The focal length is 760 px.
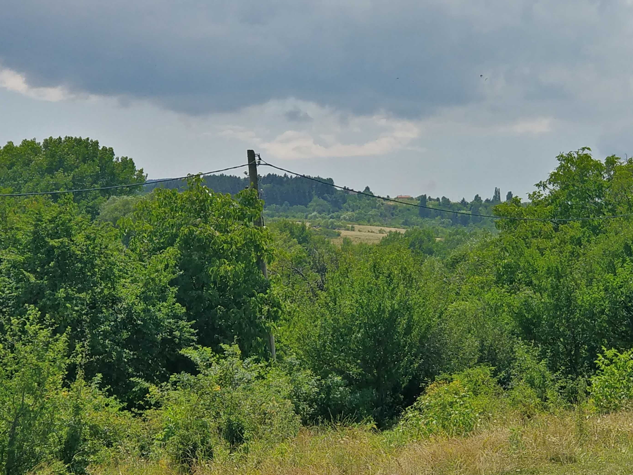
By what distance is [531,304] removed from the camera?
20142 millimetres

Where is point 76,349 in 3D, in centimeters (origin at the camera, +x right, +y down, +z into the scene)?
(-443, 208, 1451)

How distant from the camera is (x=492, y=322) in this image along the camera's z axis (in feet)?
76.9

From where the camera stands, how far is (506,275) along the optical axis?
126 ft

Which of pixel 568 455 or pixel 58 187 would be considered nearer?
pixel 568 455

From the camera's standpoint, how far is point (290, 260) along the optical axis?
39839mm

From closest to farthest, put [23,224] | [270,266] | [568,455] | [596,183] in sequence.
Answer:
[568,455] < [23,224] < [270,266] < [596,183]

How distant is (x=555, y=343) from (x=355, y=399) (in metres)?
5.48

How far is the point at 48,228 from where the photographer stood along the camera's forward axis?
2080 cm

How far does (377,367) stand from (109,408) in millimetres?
7302

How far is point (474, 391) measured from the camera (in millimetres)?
17568

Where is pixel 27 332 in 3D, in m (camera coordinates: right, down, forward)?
(-6.33, 2.10, 17.29)

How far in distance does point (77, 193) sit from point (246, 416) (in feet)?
198

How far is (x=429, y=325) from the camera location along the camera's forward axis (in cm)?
2055

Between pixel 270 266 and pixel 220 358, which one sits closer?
pixel 220 358

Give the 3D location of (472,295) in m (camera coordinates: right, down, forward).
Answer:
(8.02, 2.99, 38.24)

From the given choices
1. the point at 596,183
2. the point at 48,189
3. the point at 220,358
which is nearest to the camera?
the point at 220,358

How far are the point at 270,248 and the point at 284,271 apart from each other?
1835 cm

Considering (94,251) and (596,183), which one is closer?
(94,251)

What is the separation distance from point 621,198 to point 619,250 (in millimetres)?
23525

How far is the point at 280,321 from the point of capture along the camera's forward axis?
79.7 feet

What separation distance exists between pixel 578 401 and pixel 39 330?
36.3 feet

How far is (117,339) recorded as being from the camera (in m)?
20.6
